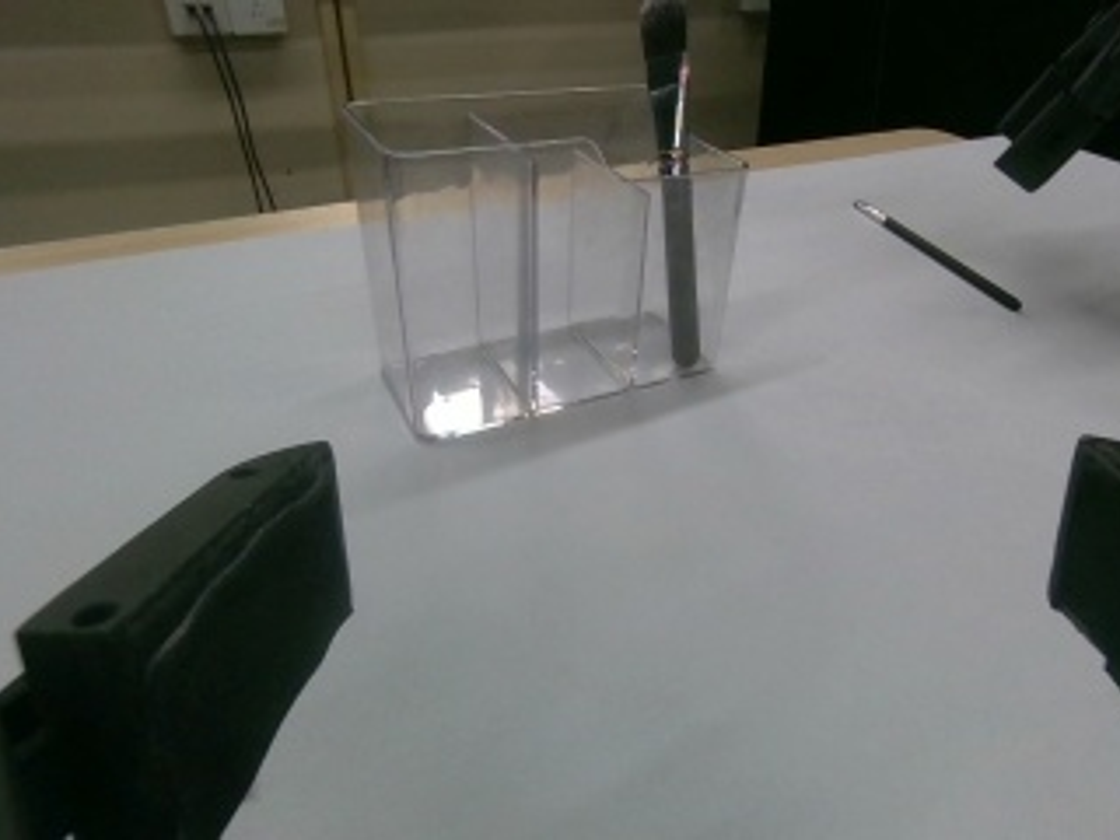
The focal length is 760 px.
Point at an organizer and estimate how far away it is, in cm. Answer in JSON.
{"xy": [512, 190], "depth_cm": 22.7}
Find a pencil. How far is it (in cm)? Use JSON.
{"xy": [873, 215], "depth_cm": 47.7}
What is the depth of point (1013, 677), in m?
0.203
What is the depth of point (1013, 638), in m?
0.213
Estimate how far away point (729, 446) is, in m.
0.277
